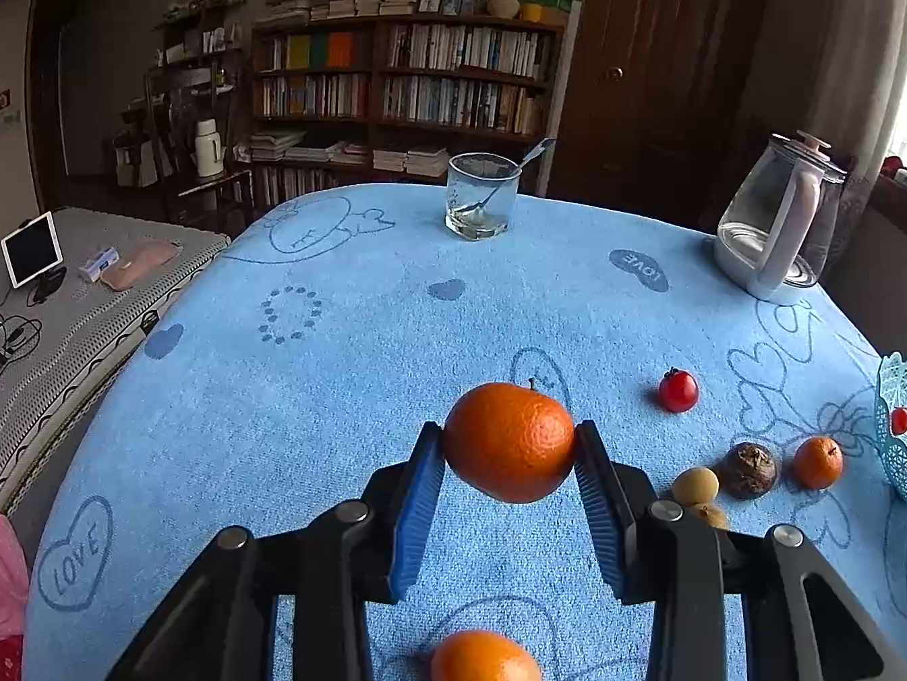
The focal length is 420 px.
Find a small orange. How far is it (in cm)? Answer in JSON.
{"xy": [507, 439], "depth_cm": 10.3}
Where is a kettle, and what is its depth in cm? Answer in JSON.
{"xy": [773, 238], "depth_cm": 36.4}
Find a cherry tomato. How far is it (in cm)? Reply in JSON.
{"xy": [680, 391], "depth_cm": 26.6}
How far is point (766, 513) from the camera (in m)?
0.210
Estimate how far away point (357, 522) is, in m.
0.072
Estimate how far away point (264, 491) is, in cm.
17.6
